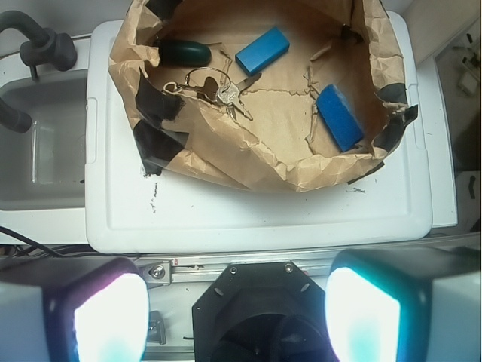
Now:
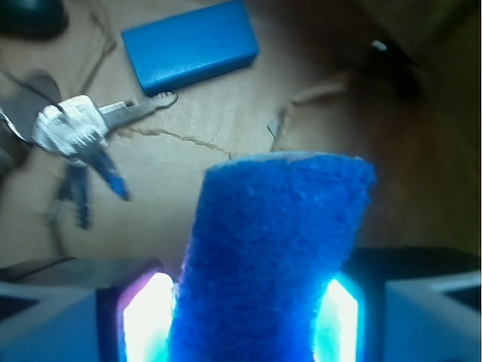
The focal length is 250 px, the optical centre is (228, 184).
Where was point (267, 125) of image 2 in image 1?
[303, 75]
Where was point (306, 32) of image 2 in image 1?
[310, 28]
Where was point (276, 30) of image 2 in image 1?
[295, 33]
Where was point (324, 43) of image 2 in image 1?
[320, 30]
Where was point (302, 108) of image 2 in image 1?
[316, 62]
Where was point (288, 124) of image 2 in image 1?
[312, 71]
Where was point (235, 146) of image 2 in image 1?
[291, 88]
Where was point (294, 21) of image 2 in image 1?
[302, 26]
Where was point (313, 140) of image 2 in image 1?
[326, 75]
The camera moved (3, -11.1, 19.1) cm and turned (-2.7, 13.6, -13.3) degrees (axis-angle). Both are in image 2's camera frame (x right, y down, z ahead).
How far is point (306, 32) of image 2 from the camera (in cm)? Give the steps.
Same point in image 1: (310, 28)
Lens distortion: too large to triangulate
Depth by eye ~ 16.2 cm
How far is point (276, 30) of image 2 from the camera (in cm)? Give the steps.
Same point in image 1: (295, 33)
Lens distortion: too large to triangulate
Depth by eye ~ 15.7 cm
